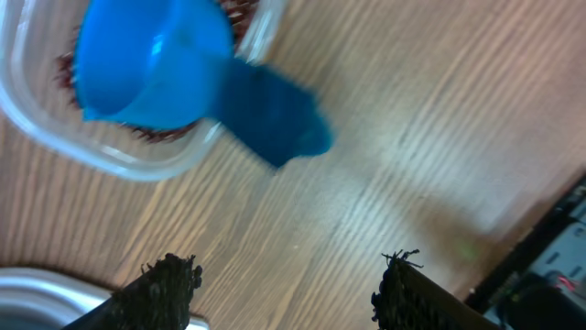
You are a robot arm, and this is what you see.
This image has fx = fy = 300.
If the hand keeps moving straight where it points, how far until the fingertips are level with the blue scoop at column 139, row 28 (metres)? 0.126
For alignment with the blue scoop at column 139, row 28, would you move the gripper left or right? left
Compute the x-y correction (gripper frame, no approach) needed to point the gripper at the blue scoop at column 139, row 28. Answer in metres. left by 0.093; up by 0.071
